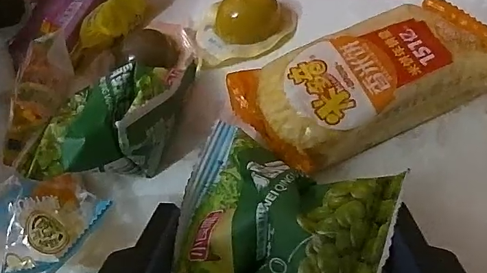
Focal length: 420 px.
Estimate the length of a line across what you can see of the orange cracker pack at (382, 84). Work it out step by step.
Actual size ≈ 4.1 cm
Opposite edges: (358, 24), (401, 132)
Apparent size = √((401 - 358)² + (132 - 24)²) = 116 px
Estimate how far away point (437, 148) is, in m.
0.138
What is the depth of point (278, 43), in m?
0.173
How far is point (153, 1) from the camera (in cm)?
20.6
